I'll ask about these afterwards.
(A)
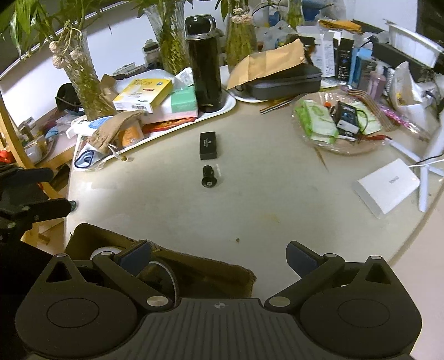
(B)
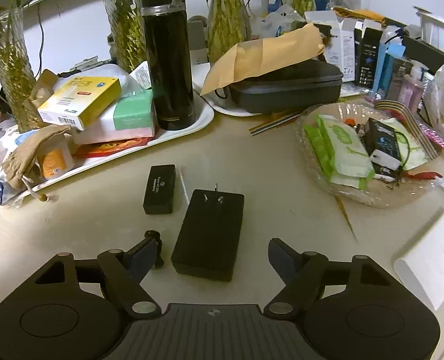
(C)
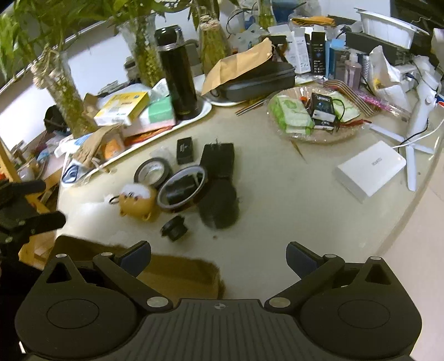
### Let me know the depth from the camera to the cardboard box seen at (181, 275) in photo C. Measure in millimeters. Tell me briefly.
Close to 231 mm.

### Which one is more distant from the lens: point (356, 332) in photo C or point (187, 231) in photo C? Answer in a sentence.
It's point (187, 231) in photo C.

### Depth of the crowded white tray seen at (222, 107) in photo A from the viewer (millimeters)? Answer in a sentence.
That's 490 mm.

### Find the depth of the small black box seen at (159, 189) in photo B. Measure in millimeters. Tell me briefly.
263 mm or so.

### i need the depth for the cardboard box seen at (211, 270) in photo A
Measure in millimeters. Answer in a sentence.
It's 205 mm away.

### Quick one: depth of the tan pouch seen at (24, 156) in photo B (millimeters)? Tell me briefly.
Depth: 235 mm.

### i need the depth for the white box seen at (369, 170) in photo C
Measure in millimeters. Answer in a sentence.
The depth is 281 mm.

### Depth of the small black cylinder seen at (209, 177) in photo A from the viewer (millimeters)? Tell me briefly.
Roughly 336 mm.

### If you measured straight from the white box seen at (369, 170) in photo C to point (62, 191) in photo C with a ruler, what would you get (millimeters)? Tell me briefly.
Approximately 666 mm.

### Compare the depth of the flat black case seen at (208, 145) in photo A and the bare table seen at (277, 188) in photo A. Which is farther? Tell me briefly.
the flat black case

